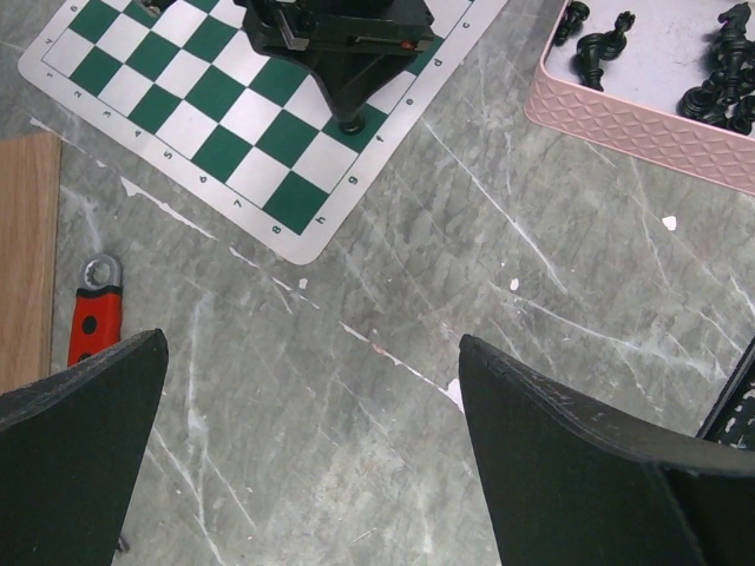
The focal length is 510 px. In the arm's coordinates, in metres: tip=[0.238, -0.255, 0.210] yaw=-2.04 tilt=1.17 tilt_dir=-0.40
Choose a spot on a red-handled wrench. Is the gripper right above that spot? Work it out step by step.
Red-handled wrench: pixel (94, 335)
Going straight down, the gripper lands at: (372, 394)
Error right in the picture ≈ -0.197 m
Error up in the picture ≈ 0.040 m
Picture right, in the arm's axes = (cos(yaw), sin(yaw)) = (cos(-2.04), sin(-2.04)) = (-0.452, -0.892)
Picture up, in the arm's axes = (-sin(yaw), cos(yaw)) = (0.892, -0.452)
Move = error right × picture right + error up × picture up = -0.197 × (-0.452, -0.892) + 0.040 × (0.892, -0.452) = (0.125, 0.158) m
New position = tip + move = (0.238, -0.255) + (0.125, 0.158) = (0.363, -0.097) m
Distance to move = √(0.125² + 0.158²) = 0.201 m
Lined up (within 0.02 m)? 0.201 ≥ 0.02, so no
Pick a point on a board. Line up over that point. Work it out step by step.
Board: pixel (209, 106)
Going straight down, the gripper lands at: (372, 394)
Error right in the picture ≈ -0.126 m
Error up in the picture ≈ 0.224 m
Picture right, in the arm's axes = (cos(yaw), sin(yaw)) = (cos(-2.04), sin(-2.04)) = (-0.452, -0.892)
Picture up, in the arm's axes = (-sin(yaw), cos(yaw)) = (0.892, -0.452)
Move = error right × picture right + error up × picture up = -0.126 × (-0.452, -0.892) + 0.224 × (0.892, -0.452) = (0.257, 0.011) m
New position = tip + move = (0.238, -0.255) + (0.257, 0.011) = (0.495, -0.244) m
Distance to move = √(0.257² + 0.011²) = 0.257 m
Already lined up (within 0.02 m)? 0.257 ≥ 0.02, so no
